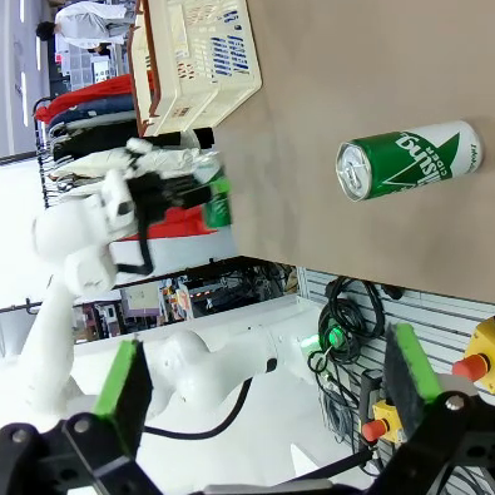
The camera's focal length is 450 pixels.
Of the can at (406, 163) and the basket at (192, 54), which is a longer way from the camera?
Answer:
My answer is the basket.
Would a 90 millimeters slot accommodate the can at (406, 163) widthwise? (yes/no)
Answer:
yes
